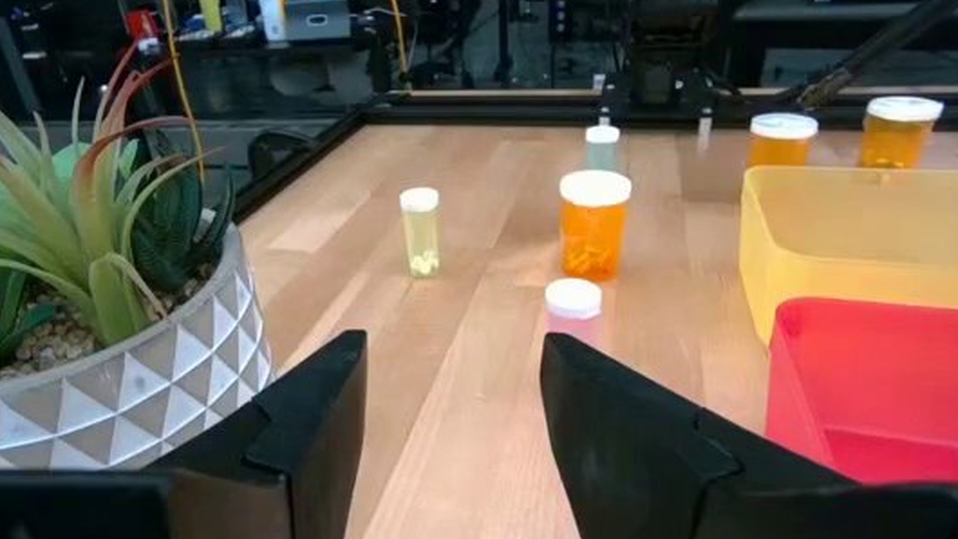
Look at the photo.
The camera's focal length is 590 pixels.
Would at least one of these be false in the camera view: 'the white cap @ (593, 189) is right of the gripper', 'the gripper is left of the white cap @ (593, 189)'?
no
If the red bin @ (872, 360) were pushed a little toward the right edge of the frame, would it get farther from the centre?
yes
